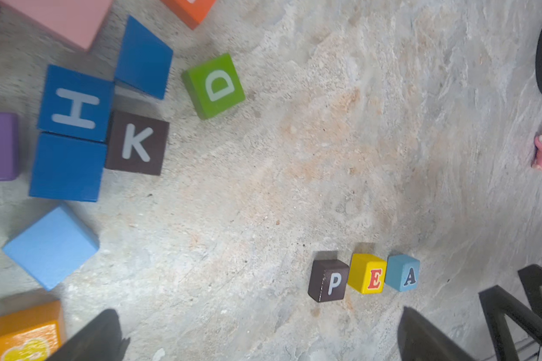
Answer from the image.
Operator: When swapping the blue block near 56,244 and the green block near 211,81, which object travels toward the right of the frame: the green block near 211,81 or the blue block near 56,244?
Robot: The blue block.
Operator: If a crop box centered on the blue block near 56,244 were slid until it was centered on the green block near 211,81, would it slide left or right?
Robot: Right.
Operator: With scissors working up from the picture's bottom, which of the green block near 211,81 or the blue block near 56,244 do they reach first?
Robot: The blue block.
